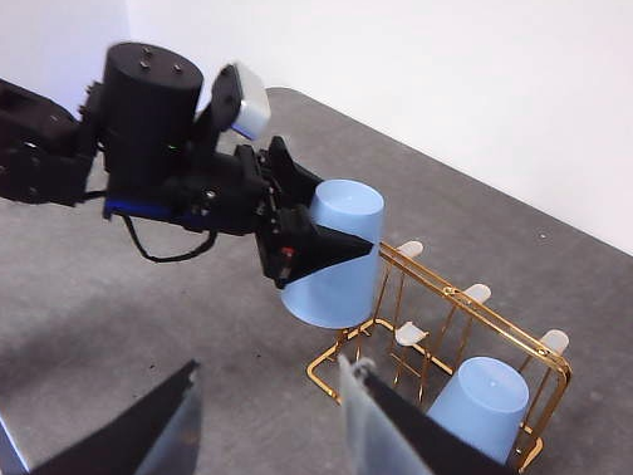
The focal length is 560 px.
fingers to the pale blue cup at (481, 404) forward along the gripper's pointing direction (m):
0.265
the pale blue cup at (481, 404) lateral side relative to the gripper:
right
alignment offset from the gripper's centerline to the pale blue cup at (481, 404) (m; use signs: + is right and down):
0.154, 0.187
